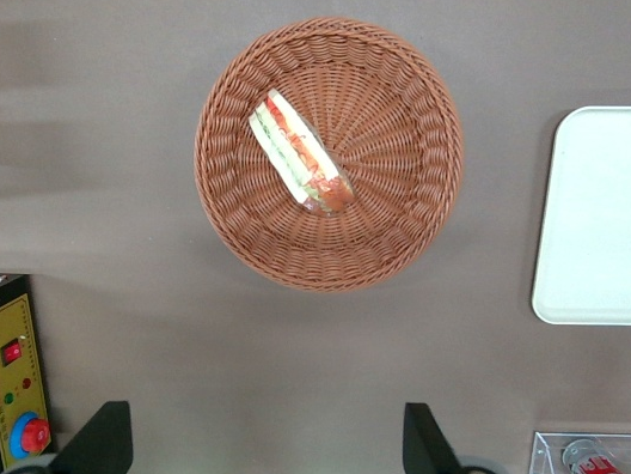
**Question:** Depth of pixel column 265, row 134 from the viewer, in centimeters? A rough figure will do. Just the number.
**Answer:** 50

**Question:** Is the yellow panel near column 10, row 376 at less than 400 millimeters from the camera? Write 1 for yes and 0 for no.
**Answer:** 0

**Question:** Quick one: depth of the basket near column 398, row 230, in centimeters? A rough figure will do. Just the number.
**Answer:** 56

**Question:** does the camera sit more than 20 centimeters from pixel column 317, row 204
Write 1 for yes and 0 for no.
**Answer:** 1

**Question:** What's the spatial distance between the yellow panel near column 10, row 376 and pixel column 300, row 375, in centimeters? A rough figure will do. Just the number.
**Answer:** 37

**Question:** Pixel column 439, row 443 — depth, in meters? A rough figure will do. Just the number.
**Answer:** 0.12

